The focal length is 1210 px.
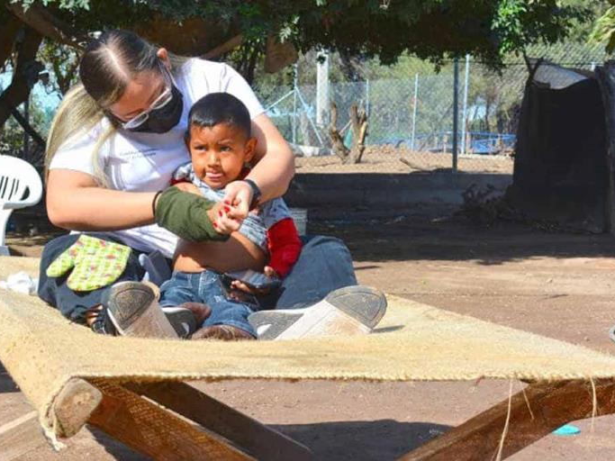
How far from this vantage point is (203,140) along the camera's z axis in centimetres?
333

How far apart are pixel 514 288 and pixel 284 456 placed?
5.26 meters

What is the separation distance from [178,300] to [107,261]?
0.23m

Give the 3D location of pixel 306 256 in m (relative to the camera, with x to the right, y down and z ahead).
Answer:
(0.00, 0.07, 3.51)

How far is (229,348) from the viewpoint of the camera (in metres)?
2.68

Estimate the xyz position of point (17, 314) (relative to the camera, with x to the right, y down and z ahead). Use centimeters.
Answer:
(-71, 20, 293)

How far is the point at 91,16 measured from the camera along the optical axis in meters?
10.3

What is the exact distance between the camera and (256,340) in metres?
3.02

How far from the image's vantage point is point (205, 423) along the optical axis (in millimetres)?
3667

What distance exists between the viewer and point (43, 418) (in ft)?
6.69

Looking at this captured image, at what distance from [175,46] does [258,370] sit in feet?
26.4

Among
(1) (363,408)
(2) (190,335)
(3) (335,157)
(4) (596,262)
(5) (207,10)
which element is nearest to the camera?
(2) (190,335)

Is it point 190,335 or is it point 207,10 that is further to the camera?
point 207,10

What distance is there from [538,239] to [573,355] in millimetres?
9955

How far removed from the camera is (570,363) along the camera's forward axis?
2.54 m

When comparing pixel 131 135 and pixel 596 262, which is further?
pixel 596 262

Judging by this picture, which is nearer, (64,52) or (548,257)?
(548,257)

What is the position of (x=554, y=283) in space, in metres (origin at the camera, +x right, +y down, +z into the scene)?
(1.87, 0.40, 9.18)

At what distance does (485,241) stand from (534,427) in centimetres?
973

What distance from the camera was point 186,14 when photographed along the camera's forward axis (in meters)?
8.67

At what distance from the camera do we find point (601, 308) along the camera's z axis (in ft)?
25.6

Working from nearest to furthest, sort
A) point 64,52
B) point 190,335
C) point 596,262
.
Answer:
point 190,335
point 596,262
point 64,52

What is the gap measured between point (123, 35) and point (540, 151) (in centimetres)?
1085
